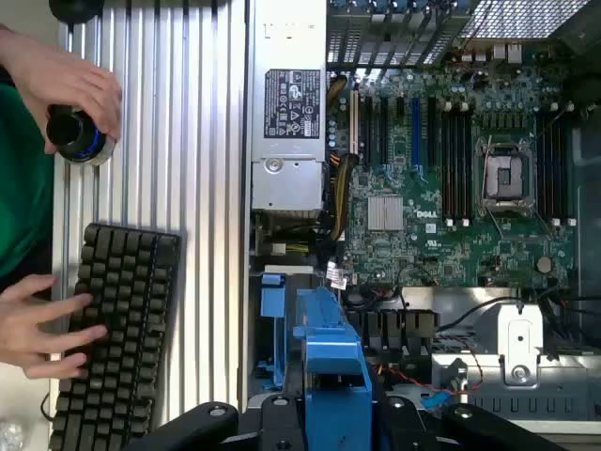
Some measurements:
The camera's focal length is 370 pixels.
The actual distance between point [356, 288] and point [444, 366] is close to 14 cm.
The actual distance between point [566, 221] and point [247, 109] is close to 41 cm.
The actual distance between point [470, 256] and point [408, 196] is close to 11 cm.
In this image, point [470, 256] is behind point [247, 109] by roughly 14 cm.
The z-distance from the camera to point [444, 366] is 38 cm.
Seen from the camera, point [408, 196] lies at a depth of 47 cm.
